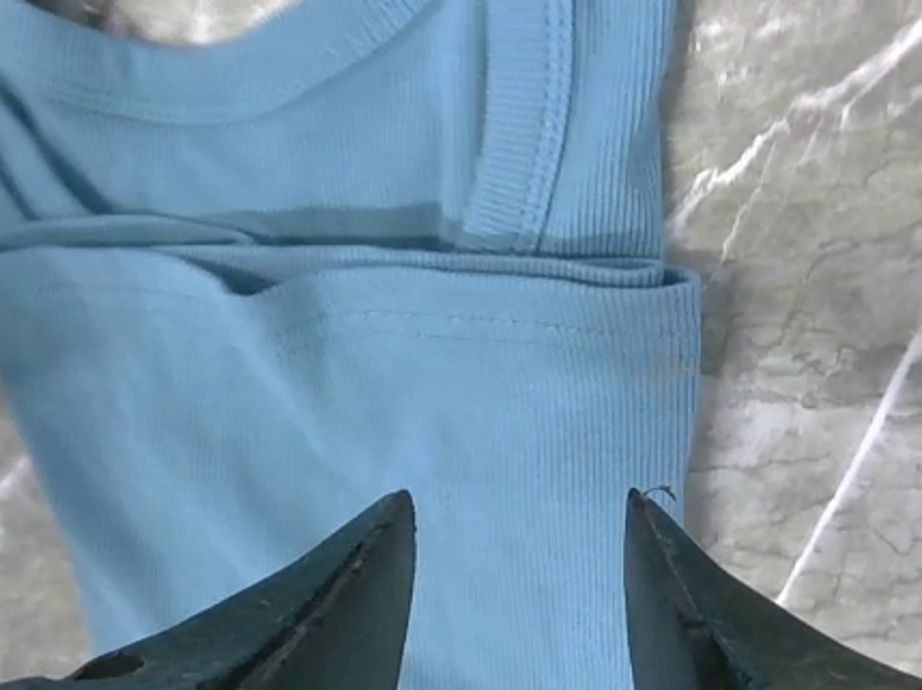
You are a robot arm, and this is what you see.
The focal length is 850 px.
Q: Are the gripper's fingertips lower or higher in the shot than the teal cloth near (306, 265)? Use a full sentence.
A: In the shot, the gripper's fingertips appear lower than the teal cloth near (306, 265).
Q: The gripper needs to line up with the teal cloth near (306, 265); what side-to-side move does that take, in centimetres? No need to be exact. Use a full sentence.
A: The TCP must translate sideways to align with the teal cloth near (306, 265), by 5 centimetres left.
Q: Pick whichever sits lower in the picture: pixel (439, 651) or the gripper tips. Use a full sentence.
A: In the picture, pixel (439, 651) appears lower than the gripper tips.
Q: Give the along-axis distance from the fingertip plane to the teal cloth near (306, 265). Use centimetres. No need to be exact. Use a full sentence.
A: Moving straight along its axis, the tool tip reaches the level of the teal cloth near (306, 265) after 8 centimetres.
